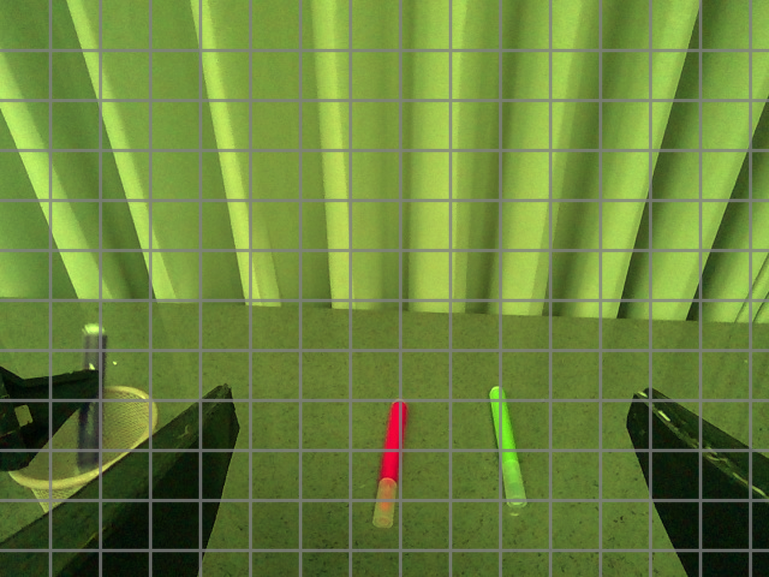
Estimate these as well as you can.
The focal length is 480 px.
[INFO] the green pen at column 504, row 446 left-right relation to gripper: right
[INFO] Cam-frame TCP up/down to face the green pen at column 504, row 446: down
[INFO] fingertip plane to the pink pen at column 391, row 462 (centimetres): 20.6
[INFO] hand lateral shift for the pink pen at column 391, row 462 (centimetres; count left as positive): 0.4
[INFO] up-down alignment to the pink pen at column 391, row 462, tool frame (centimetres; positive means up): -25.9
